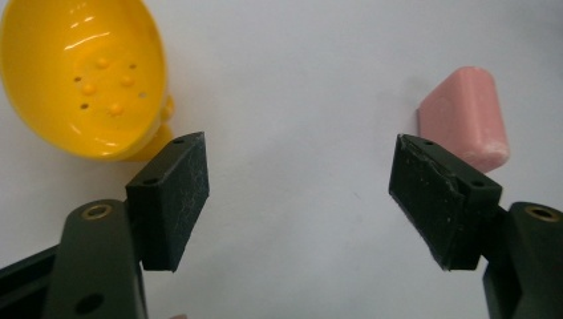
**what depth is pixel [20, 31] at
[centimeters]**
Depth: 14.9 cm.

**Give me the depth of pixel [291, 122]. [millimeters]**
215 mm or so.

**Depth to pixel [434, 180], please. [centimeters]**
8.4 cm.

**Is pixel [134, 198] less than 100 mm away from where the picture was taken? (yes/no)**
yes

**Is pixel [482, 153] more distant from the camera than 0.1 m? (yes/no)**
yes

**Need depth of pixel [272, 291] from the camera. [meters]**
It's about 0.162 m away.

